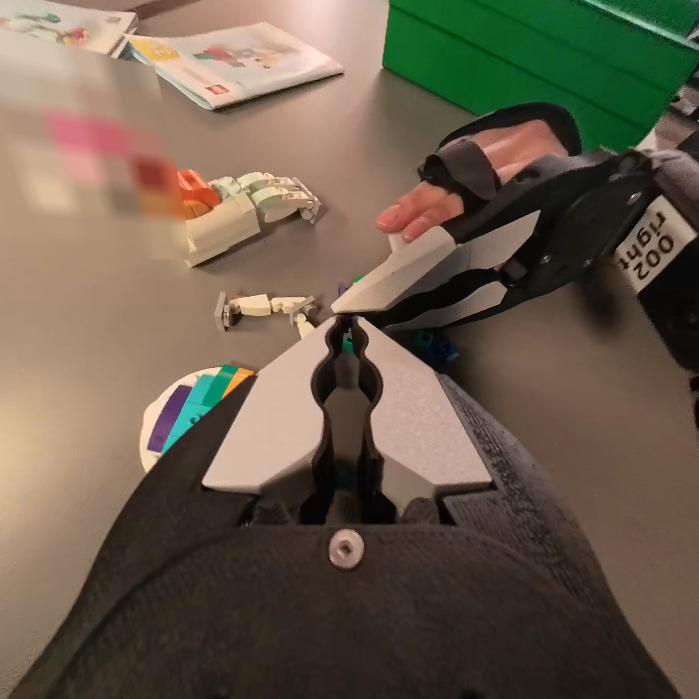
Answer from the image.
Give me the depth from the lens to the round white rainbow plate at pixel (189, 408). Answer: 13.8 cm
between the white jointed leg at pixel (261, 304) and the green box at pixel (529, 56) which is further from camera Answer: the green box
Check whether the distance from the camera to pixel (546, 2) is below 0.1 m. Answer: no
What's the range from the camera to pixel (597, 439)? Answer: 17.9 cm
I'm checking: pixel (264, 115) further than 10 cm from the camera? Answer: yes
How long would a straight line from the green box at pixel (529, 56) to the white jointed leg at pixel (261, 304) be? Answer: 34.8 cm
